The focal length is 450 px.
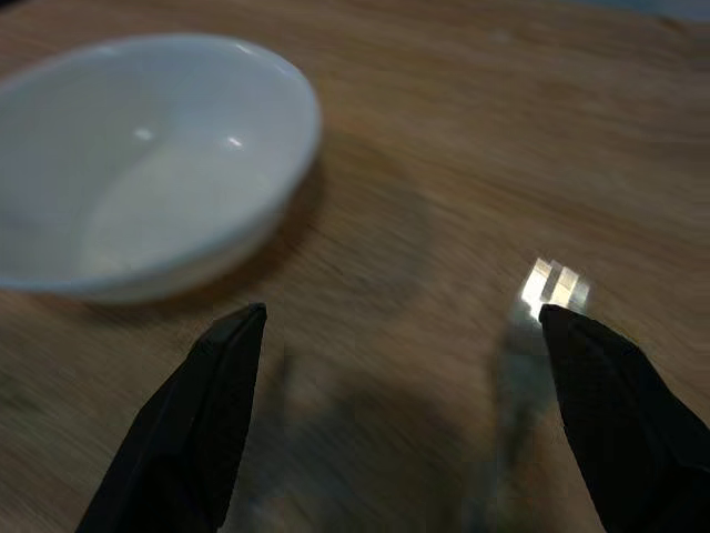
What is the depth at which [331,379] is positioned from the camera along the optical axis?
0.150 metres

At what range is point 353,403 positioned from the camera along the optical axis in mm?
144

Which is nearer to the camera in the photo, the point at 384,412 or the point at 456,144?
the point at 384,412

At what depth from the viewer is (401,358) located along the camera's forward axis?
154 millimetres

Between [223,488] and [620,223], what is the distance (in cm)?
18.0

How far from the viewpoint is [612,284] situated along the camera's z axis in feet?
0.553

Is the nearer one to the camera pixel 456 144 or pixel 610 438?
pixel 610 438

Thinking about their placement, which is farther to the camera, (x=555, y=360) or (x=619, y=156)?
(x=619, y=156)

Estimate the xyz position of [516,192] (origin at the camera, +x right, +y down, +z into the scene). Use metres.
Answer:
(0.071, -0.030, 0.200)

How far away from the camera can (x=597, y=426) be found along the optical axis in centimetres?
8.0

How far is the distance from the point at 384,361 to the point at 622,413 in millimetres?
88

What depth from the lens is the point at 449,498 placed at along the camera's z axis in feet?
0.411

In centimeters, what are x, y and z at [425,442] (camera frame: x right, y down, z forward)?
(2.1, 5.5, 13.6)

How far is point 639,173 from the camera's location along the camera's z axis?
20.3 cm

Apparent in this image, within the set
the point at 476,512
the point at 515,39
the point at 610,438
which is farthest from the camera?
the point at 515,39

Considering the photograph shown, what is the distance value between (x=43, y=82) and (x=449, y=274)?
0.176m

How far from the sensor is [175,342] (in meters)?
0.159

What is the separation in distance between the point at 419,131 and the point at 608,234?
0.101 metres

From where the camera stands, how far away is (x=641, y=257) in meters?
0.176

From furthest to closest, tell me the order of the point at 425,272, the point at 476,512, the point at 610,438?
1. the point at 425,272
2. the point at 476,512
3. the point at 610,438

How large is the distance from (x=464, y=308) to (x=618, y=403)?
0.298 ft

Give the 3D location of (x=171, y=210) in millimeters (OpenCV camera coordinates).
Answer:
(-83, -22, 199)

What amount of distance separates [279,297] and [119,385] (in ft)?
0.200
